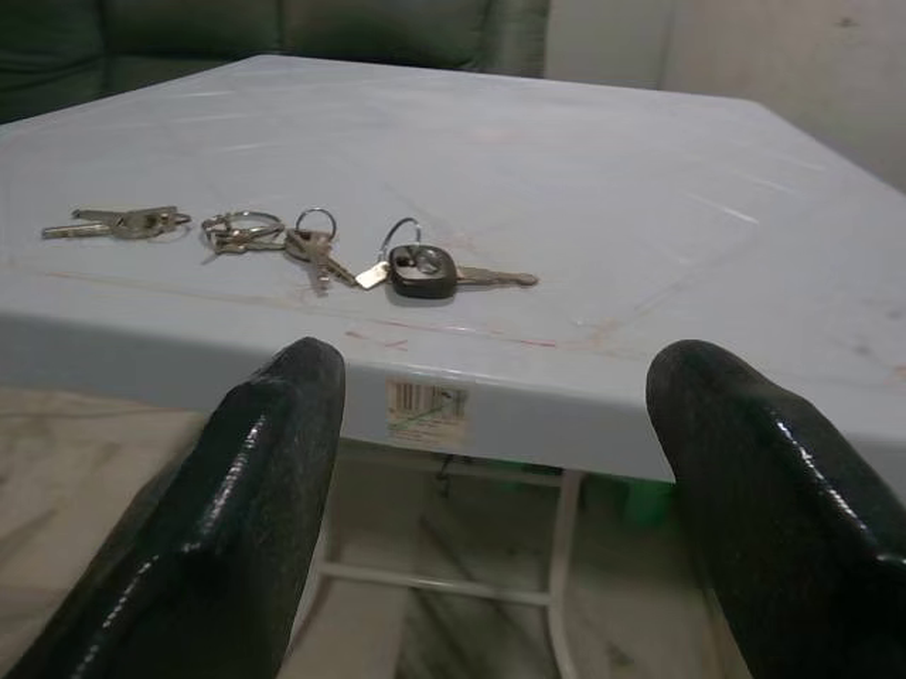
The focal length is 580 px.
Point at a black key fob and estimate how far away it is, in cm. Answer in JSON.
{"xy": [422, 269], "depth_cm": 27.9}
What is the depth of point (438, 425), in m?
0.23
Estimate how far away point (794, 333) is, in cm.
27.3
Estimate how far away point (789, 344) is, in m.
0.26
